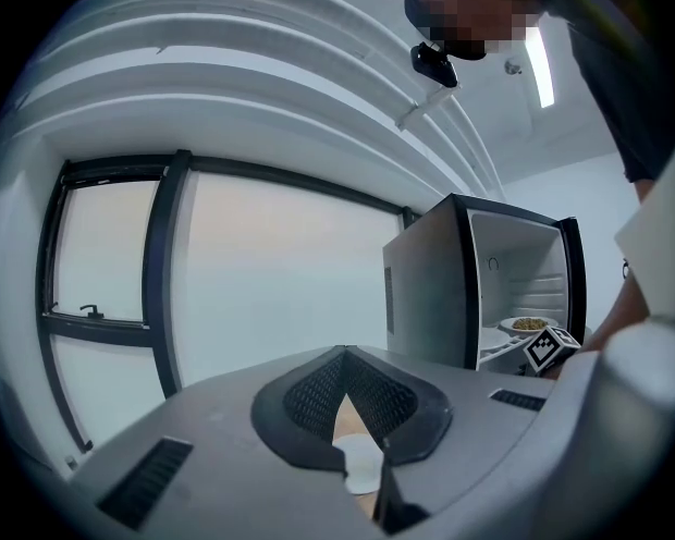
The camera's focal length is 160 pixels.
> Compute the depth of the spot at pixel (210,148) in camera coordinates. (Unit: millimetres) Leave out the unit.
583
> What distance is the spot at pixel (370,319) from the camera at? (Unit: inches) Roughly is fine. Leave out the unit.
42
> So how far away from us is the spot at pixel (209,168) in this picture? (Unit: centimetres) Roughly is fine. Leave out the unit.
65
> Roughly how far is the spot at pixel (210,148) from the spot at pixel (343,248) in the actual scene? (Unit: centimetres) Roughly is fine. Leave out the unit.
93
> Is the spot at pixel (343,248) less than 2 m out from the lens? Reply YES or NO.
YES
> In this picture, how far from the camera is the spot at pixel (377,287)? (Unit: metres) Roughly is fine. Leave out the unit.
1.13
